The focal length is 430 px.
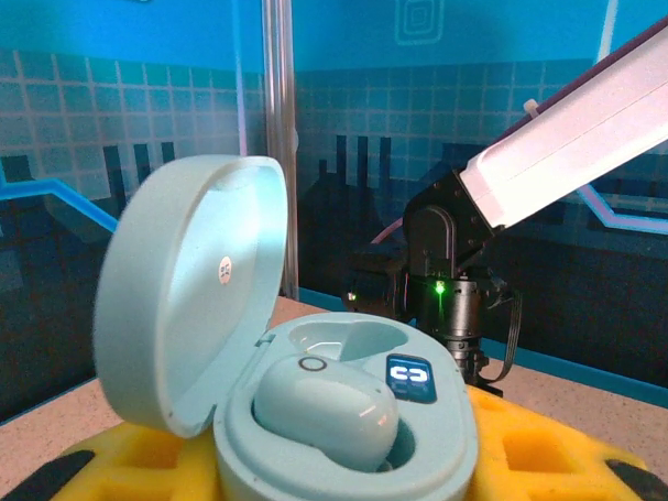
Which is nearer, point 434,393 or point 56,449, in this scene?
point 434,393

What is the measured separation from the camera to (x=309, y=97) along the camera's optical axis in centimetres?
75.5

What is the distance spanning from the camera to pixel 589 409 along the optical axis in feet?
1.653

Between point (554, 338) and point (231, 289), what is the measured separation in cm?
65.1

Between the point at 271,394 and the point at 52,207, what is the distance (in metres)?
0.573

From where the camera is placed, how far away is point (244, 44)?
27.92 inches

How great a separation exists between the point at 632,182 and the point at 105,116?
670 millimetres

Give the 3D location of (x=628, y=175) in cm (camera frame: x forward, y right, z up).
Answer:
(52.1, 36.6, 9.3)

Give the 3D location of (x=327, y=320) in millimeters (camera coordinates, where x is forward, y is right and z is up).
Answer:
(96, -1, -16)

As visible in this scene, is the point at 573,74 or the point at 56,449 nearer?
the point at 56,449

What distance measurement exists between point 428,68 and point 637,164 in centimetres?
30.5

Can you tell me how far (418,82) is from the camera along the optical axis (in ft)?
2.101

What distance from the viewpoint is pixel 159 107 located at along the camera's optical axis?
608 mm

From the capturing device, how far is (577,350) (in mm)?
608

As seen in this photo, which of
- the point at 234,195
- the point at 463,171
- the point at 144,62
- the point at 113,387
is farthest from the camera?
the point at 144,62

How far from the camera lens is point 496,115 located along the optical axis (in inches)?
23.27

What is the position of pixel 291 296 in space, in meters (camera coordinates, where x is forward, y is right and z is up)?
(0.874, -0.087, -0.094)

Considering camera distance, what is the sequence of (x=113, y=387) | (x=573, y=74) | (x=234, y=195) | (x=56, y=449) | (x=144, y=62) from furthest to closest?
(x=144, y=62) > (x=573, y=74) > (x=56, y=449) > (x=234, y=195) > (x=113, y=387)

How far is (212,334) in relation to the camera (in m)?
0.079

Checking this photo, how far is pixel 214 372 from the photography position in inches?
2.94

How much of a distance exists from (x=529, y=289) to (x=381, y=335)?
0.600 m

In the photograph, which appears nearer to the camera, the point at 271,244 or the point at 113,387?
the point at 113,387

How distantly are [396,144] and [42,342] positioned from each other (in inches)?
22.29
